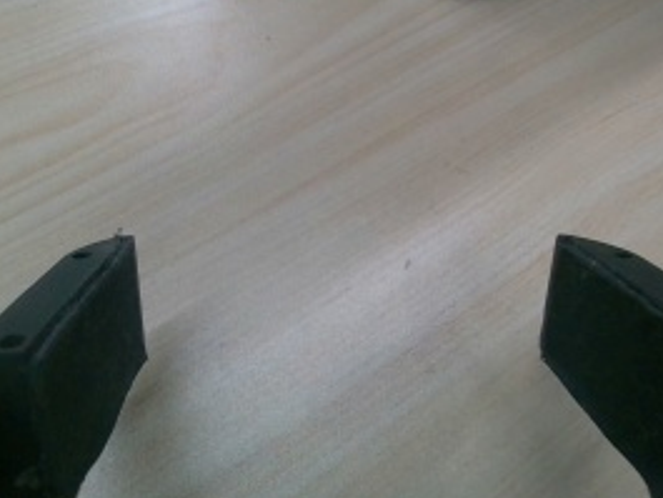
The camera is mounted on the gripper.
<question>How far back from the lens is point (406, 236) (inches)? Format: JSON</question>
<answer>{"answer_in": 5.1}</answer>
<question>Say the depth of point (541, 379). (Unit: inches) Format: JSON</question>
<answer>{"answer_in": 4.6}</answer>
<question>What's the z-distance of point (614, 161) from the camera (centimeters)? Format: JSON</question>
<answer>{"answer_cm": 14.8}</answer>
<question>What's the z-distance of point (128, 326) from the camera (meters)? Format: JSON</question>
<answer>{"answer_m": 0.088}</answer>
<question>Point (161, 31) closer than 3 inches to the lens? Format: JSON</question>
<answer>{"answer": false}</answer>
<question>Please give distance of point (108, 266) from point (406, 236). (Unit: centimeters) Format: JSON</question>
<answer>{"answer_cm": 7.2}</answer>
